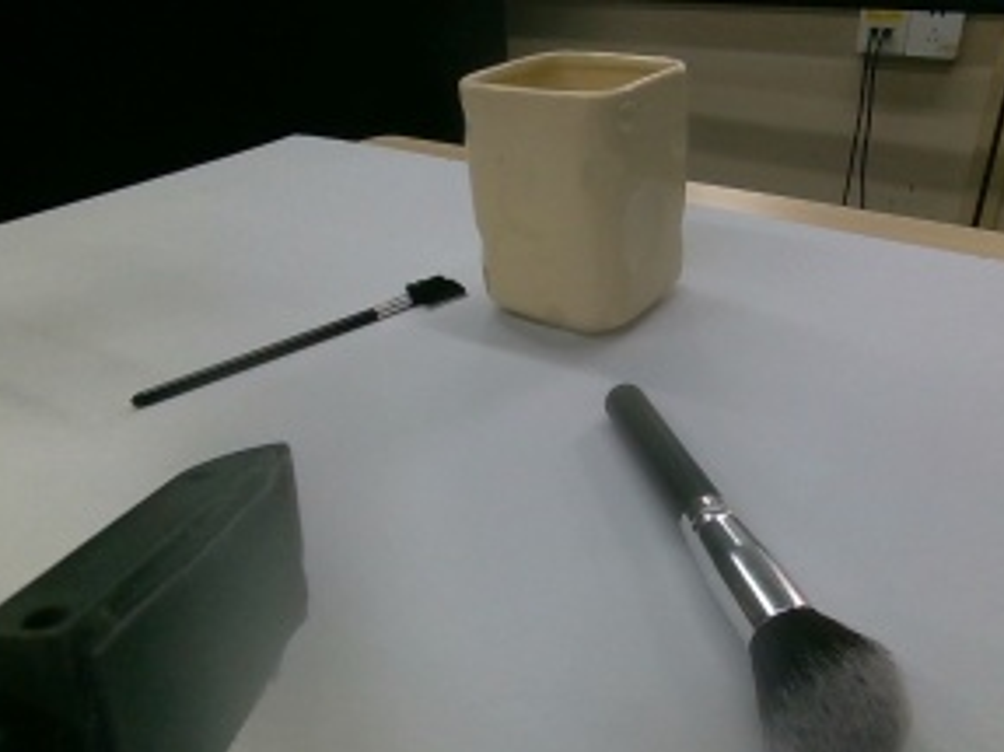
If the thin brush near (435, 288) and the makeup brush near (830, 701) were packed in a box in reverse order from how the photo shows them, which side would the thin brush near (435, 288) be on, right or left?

right

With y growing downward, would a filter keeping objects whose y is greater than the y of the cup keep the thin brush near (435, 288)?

yes

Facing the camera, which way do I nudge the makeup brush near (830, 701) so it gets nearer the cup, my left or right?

right

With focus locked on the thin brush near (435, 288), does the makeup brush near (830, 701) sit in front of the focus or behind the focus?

in front of the focus

